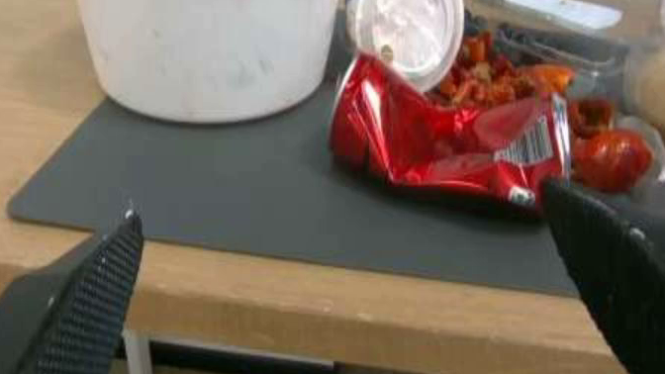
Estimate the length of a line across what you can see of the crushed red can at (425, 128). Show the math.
Actual size ≈ 13.3 cm
Endpoints: (333, 109), (569, 160)
Size in pixels = sqrt((569 - 333)^2 + (160 - 109)^2) = 241 px
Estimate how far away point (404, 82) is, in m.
0.309
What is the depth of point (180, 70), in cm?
32.7
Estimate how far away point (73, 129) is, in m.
0.339
